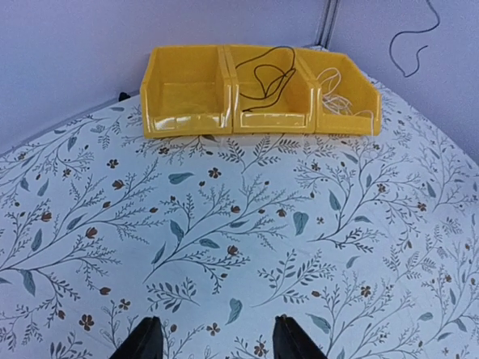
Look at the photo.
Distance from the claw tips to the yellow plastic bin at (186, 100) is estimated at 0.409 m.
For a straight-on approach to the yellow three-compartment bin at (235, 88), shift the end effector 0.022 m to the right and 0.059 m up.
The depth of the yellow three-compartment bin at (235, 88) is 0.349 m.
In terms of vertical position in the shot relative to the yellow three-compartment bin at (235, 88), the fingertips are further down.
